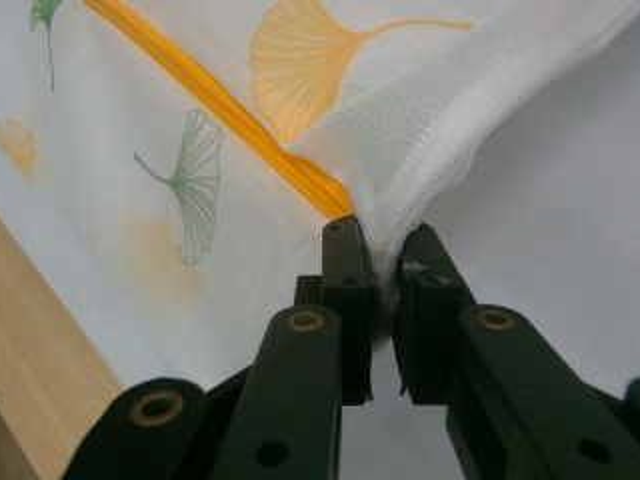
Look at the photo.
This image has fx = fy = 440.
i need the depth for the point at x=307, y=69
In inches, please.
6.2 inches
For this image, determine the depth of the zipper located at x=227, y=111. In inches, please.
6.8 inches
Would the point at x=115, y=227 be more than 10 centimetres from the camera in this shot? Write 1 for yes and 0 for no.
1
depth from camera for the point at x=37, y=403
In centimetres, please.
20.6 centimetres
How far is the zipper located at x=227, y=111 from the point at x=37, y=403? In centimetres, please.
15.9 centimetres
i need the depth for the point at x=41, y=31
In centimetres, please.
24.1 centimetres
